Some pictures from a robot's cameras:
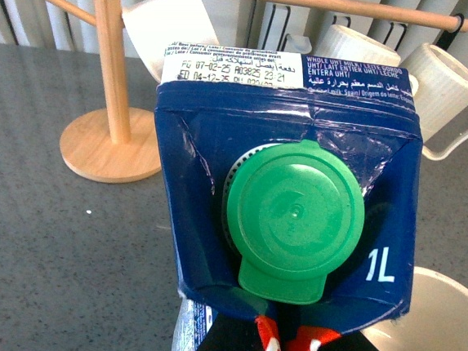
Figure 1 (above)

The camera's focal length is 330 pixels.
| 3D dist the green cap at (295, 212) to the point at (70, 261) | 24.8 cm |
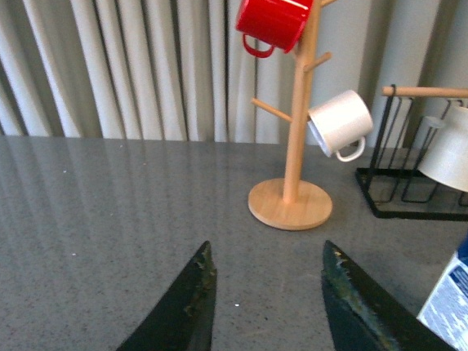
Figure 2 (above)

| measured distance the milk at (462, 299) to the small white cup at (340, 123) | 23.4 cm |
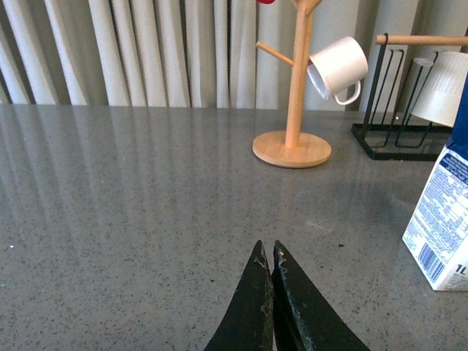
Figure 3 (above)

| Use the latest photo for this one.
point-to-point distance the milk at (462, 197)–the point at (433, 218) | 3.7 cm |
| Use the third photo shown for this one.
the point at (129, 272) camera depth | 29.8 cm |
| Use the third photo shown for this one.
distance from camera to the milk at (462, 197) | 26.7 cm |
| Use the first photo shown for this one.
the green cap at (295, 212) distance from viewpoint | 7.2 cm |
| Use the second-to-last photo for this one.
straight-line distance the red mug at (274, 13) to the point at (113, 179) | 39.6 cm |
